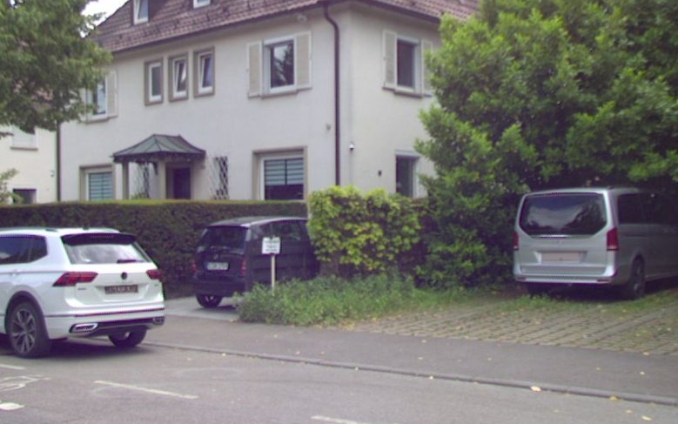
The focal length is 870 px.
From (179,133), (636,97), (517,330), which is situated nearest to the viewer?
(517,330)

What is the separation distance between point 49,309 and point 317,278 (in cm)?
526

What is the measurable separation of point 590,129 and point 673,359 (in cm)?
714

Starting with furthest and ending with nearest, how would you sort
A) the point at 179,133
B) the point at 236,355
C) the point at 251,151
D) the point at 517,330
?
the point at 179,133 > the point at 251,151 > the point at 517,330 > the point at 236,355

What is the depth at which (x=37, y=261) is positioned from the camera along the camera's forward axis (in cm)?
1074

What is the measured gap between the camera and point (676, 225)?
17162mm

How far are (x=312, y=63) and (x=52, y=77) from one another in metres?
7.56

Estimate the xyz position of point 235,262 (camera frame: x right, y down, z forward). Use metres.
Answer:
(-1.77, 0.83, 14.53)

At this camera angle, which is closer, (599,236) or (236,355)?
(236,355)

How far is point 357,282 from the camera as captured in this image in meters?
15.0

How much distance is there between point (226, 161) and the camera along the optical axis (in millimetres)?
23475

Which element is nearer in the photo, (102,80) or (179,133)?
(102,80)

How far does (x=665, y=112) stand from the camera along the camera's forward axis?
50.5 ft

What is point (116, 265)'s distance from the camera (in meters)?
10.9

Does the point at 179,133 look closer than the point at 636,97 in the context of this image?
No

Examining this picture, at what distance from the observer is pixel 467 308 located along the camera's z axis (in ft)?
48.3

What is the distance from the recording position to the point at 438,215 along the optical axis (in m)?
16.1

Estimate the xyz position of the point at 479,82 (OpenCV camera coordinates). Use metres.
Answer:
(2.58, -2.35, 16.66)

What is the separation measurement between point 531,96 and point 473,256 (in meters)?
3.05

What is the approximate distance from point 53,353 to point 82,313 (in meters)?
1.21

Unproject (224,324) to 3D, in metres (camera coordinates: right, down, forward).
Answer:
(-1.82, 1.72, 13.56)

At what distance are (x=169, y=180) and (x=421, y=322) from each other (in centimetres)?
1378

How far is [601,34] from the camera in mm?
16877
